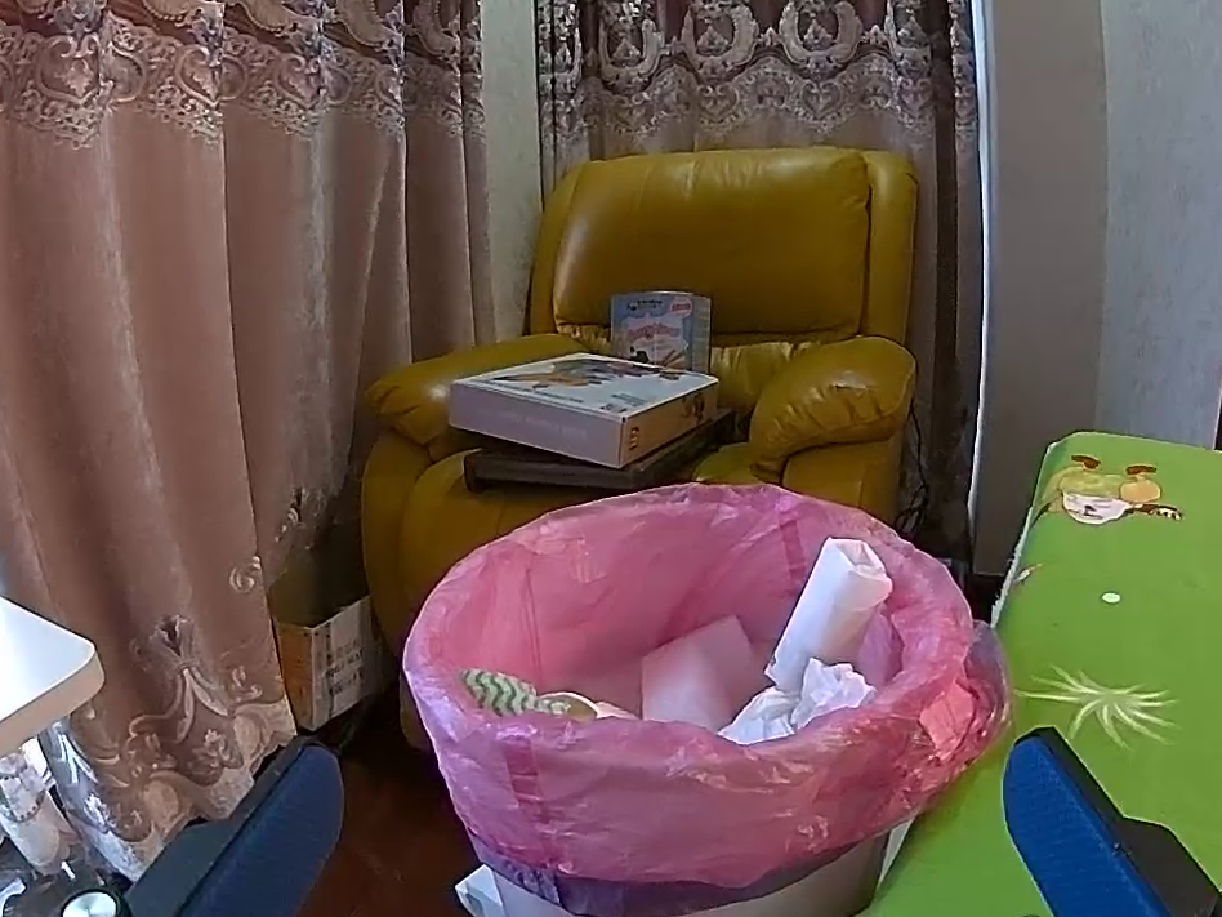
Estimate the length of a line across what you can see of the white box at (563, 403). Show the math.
Actual size ≈ 38.9 cm
Edge pixels: (453, 384), (697, 427)
Size in pixels = √((697 − 453)² + (427 − 384)²) = 248 px
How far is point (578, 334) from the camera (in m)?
1.713
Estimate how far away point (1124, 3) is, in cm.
105.8
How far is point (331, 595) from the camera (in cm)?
138.9
